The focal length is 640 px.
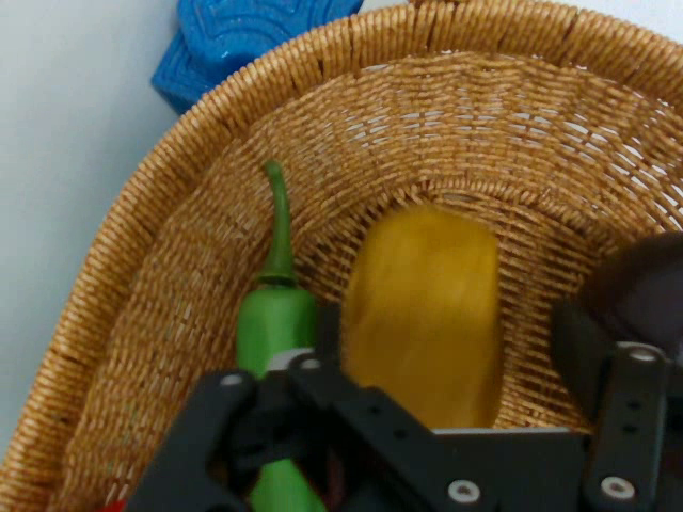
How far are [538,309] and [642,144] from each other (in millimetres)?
76

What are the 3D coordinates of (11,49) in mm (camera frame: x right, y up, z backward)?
(-167, 104, -328)

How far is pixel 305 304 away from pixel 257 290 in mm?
20

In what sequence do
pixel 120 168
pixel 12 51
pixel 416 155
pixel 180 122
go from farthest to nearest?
pixel 120 168, pixel 12 51, pixel 416 155, pixel 180 122

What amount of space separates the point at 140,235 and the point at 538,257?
159mm

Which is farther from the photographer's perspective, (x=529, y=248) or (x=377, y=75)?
(x=529, y=248)

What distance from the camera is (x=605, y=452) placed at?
0.340ft

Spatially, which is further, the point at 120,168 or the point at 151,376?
the point at 120,168

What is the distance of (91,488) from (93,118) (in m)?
0.229

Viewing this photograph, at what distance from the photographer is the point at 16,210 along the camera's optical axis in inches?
13.73

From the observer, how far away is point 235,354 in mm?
270

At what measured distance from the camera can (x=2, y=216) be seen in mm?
343

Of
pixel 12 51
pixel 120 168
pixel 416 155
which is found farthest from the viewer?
pixel 120 168

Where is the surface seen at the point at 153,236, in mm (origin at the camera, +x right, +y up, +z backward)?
(-68, 7, -234)

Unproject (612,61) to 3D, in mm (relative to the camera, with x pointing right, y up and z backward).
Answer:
(92, 67, -223)

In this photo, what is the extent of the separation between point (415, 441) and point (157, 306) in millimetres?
160

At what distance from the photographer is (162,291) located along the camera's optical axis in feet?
0.801

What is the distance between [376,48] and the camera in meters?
0.233

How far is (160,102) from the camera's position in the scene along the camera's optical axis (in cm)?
42.9

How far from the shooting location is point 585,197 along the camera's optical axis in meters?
0.264

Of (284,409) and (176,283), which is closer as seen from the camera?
(284,409)

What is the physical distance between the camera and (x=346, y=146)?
0.264 m

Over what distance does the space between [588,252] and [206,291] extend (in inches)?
6.15
